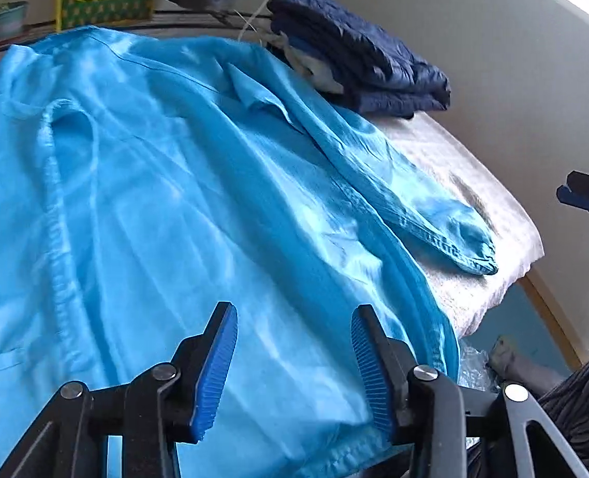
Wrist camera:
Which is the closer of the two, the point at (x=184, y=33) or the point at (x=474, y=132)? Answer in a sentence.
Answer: From the camera's viewpoint, the closer of the point at (x=184, y=33) and the point at (x=474, y=132) is the point at (x=184, y=33).
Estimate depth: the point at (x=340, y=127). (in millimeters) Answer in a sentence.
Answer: From the lens, the point at (x=340, y=127) is about 389 mm away.
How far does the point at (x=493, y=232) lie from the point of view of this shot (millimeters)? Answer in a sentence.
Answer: In camera coordinates, the point at (x=493, y=232) has a depth of 406 mm.
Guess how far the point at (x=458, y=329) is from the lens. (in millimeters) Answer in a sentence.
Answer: The estimated depth of the point at (x=458, y=329) from the camera is 286 mm.
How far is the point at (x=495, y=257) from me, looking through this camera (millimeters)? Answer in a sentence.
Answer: Judging by eye, the point at (x=495, y=257) is 371 mm from the camera.
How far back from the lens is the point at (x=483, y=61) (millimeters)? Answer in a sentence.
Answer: Measured from the camera, the point at (x=483, y=61) is 930 mm away.
